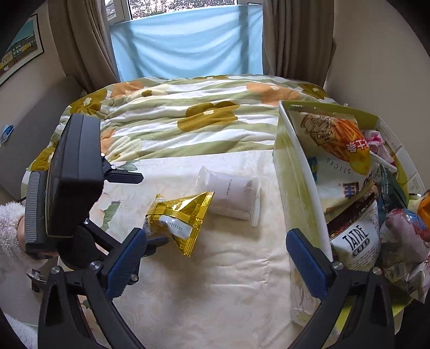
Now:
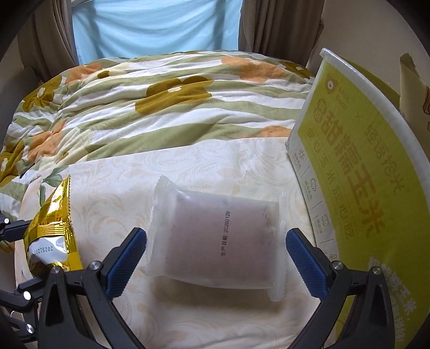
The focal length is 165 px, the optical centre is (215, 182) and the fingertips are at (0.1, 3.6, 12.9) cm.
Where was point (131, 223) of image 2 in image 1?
[185, 188]
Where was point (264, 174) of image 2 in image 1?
[256, 169]
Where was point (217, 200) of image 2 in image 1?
[227, 175]
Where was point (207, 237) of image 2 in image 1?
[221, 188]
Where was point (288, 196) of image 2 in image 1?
[269, 180]
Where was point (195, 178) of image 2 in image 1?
[219, 169]
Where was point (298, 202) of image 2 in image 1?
[274, 184]
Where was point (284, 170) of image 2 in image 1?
[269, 168]
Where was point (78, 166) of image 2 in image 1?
[147, 160]
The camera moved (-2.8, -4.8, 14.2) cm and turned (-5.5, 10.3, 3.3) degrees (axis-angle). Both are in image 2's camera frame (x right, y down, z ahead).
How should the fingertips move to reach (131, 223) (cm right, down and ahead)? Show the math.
Same point in image 1: (185, 188)
Lens distortion: too large to triangulate
Depth by eye ≈ 13.0 cm
Right of the camera ≈ -7.5 cm
Down from the camera ≈ 3.7 cm
Offset = (right, down, depth) − fingertips = (-7.5, 3.7, 13.0) − (0.1, 3.6, 12.9) = (-7.6, 0.1, 0.1) cm
Between the fingers? no
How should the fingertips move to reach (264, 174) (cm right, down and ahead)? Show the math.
Same point in image 1: (256, 169)
Lens distortion: small
Without the rotation = (256, 169) rotated by (5.5, -10.3, -3.3) degrees = (225, 152)
Disparity in x = 225 − 264 = -39 px
Pixels from centre = 225 − 215 = 10 px
Depth = (focal length × move right − pixels from centre × move ahead) / disparity = (165 × (-2.8) − 10 × 14.2) / (-39) = (-462 − 142) / (-39) = -604 / (-39) = 15.5 cm
Right of the camera ≈ 4.8 cm
Down from the camera ≈ -0.8 cm
Offset = (right, down, depth) − fingertips = (4.8, -0.8, 15.5) − (0.1, 3.6, 12.9) = (4.7, -4.4, 2.6) cm
Between the fingers? no
